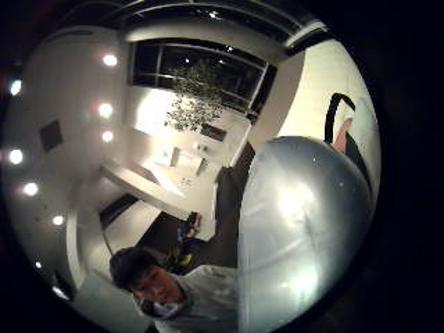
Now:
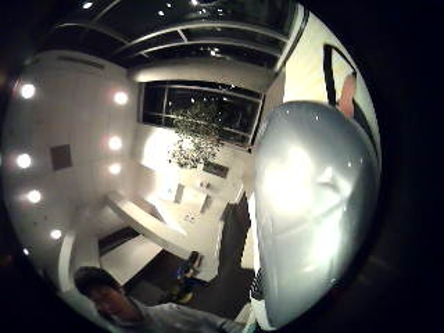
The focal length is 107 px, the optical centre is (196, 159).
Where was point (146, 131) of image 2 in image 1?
[139, 93]
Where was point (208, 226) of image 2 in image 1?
[204, 188]
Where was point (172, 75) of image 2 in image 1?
[169, 34]
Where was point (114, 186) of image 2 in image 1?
[108, 155]
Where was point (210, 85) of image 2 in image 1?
[211, 46]
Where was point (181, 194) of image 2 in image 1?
[176, 158]
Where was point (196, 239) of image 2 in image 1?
[193, 200]
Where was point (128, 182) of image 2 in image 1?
[122, 149]
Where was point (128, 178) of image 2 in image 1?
[121, 144]
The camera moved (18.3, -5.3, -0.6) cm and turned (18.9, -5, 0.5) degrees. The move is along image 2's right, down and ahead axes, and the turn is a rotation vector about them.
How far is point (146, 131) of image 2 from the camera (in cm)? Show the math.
Same point in image 1: (139, 93)
Lens distortion: too large to triangulate
Estimated depth ≈ 357.2 cm
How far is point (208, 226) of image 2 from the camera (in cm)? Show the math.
Same point in image 1: (204, 188)
Lens distortion: too large to triangulate
Estimated depth ≈ 298.4 cm
